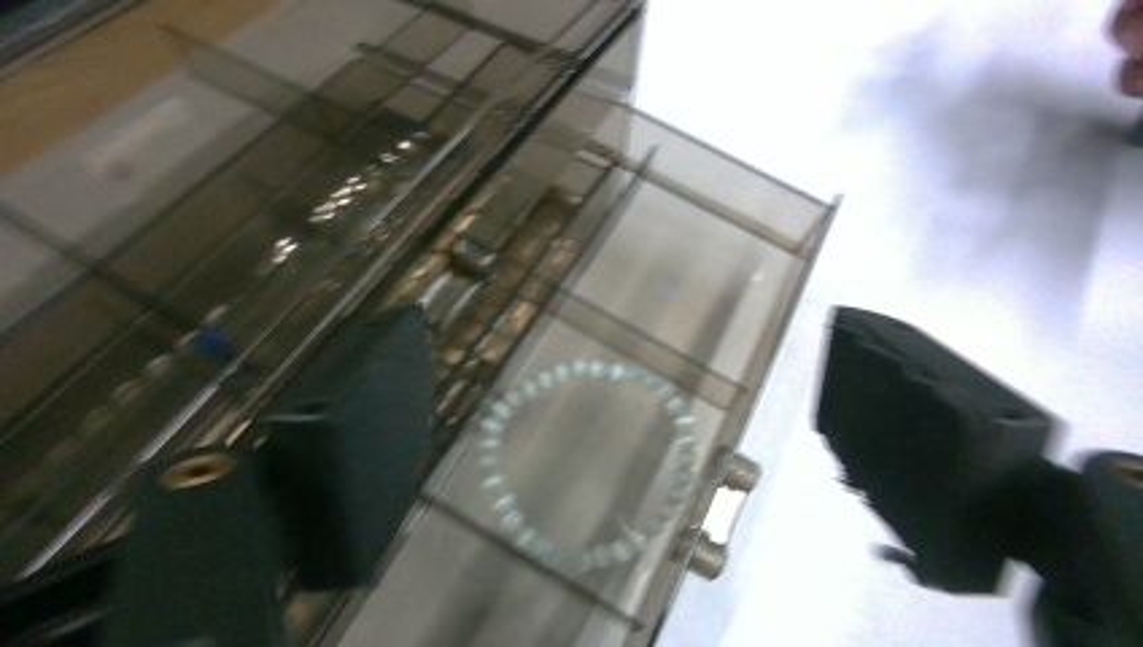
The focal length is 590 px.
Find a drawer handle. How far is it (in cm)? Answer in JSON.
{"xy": [745, 470], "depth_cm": 16.2}
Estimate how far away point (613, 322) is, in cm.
23.7
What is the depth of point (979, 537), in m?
0.07
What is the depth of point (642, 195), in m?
0.27
